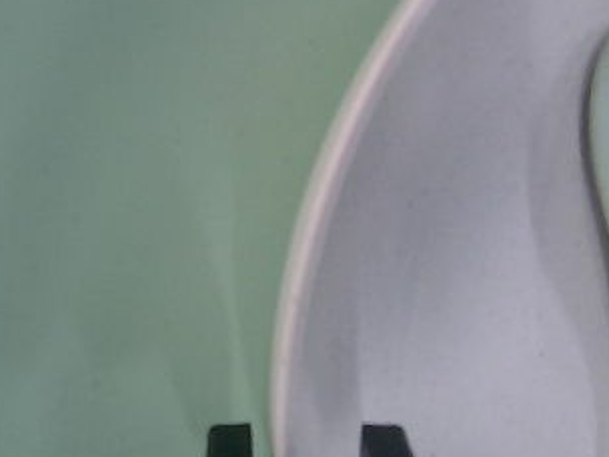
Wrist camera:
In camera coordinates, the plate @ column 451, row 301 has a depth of 18.2 centimetres.
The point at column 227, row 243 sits 16.1 centimetres from the camera.
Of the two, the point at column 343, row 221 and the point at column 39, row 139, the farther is the point at column 343, row 221.
